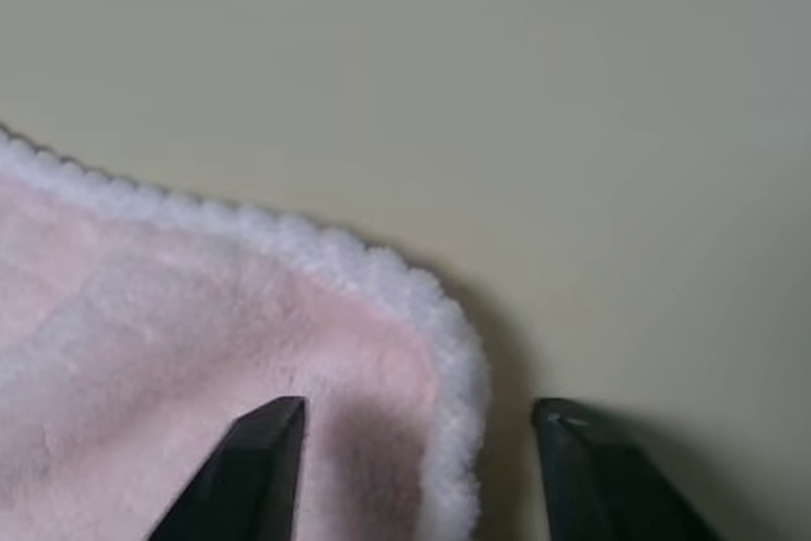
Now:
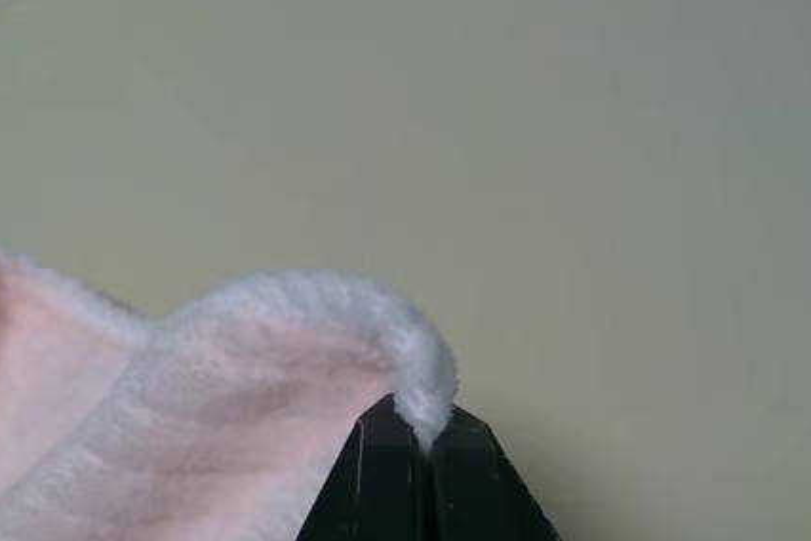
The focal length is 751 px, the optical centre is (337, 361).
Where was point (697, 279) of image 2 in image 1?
out of view
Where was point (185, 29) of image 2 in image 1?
out of view
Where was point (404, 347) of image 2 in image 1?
moved
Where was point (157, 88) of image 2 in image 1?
out of view
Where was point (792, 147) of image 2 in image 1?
out of view
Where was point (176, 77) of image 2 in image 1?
out of view
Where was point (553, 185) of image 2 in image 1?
out of view
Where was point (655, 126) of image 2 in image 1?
out of view
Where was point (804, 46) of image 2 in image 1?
out of view
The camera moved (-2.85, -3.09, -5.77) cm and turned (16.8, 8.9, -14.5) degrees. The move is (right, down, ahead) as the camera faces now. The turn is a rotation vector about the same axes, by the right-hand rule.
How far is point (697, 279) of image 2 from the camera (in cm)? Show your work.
Match in image 1: out of view, so can't triangulate
Estimated depth ≈ 22.7 cm
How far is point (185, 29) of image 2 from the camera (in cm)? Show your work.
Match in image 1: out of view, so can't triangulate
Estimated depth ≈ 34.5 cm
